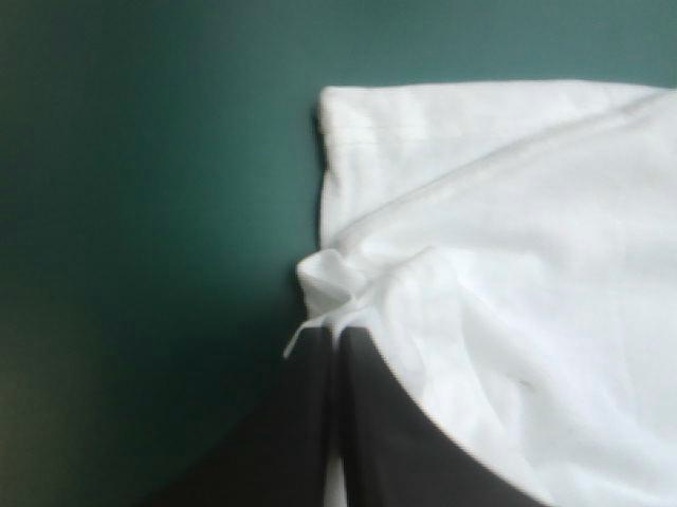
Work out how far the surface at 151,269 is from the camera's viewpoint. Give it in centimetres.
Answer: Its depth is about 18.3 cm.
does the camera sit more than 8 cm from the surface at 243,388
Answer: Yes.
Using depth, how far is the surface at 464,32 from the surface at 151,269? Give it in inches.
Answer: Best guess: 6.1 in.
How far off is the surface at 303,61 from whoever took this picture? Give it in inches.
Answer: Roughly 8.0 in from the viewpoint.
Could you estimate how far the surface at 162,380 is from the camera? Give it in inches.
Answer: Maybe 7.1 in.
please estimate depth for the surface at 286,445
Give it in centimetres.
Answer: 7.2 cm from the camera.
